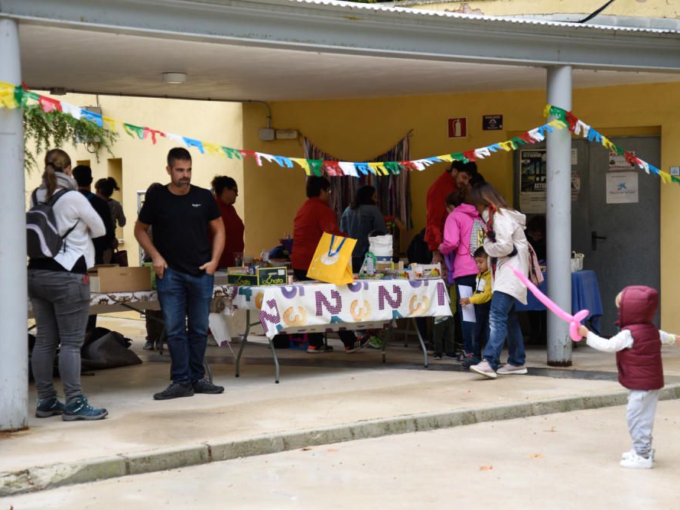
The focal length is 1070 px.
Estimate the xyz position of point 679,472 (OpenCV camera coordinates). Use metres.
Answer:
(2.12, 1.36, 6.64)

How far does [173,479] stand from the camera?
676cm

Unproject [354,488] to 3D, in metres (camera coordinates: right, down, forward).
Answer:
(0.09, 1.40, 6.39)

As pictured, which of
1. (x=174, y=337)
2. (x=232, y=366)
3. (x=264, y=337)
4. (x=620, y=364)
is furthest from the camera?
(x=264, y=337)

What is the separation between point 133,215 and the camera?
18001 millimetres

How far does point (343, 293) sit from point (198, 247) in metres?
1.69

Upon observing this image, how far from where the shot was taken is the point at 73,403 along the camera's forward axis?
26.9 feet

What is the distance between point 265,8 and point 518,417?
3.94 m

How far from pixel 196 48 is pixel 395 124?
4.90 metres

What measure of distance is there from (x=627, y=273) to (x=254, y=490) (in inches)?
308

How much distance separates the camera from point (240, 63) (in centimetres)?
1048

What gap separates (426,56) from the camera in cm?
984

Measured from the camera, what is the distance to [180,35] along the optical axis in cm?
853

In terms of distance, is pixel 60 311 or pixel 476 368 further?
pixel 476 368

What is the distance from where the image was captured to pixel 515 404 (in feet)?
28.5

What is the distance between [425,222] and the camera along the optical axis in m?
13.6

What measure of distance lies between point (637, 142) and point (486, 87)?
76.6 inches

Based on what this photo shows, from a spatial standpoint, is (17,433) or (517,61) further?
(517,61)

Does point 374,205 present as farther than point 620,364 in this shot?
Yes

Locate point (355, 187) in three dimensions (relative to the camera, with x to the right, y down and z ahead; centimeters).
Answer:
(20, -88, 1401)

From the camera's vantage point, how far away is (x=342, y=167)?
9.46 m

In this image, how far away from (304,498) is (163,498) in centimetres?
83

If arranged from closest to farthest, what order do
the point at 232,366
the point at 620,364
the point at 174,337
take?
the point at 620,364
the point at 174,337
the point at 232,366
